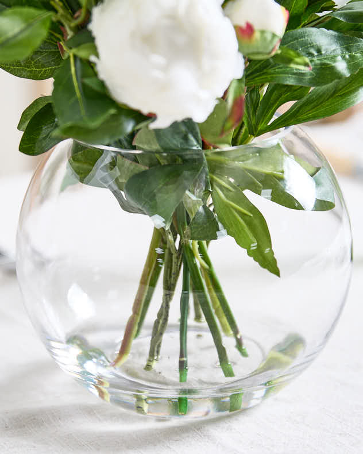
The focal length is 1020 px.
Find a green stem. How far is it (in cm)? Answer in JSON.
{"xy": [139, 300], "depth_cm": 61.4}
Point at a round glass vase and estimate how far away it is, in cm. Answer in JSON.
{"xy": [184, 270], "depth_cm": 61.1}
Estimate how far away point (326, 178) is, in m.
0.63
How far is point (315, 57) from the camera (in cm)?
56.7
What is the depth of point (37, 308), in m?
0.64
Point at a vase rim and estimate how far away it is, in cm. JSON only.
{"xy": [255, 143], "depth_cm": 59.0}
